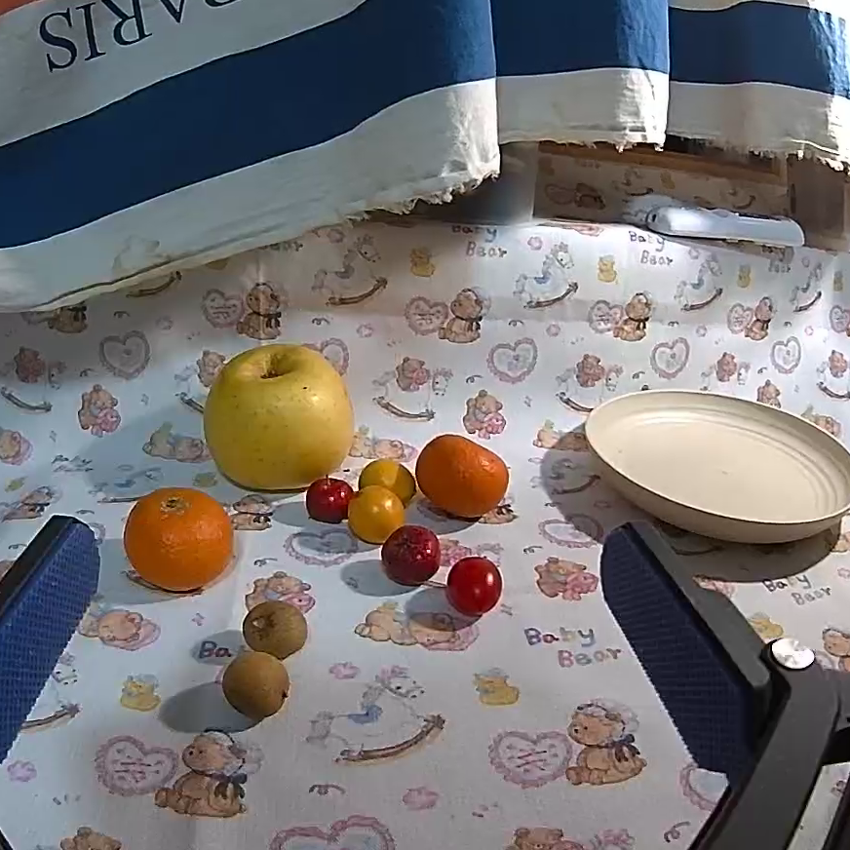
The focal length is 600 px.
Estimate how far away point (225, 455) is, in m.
0.317
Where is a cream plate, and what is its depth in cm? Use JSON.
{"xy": [735, 470], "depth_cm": 32.4}
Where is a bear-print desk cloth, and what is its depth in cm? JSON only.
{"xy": [491, 787], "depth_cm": 14.9}
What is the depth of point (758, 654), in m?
0.060
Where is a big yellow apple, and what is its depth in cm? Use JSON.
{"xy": [280, 412], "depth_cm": 30.6}
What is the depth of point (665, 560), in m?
0.087
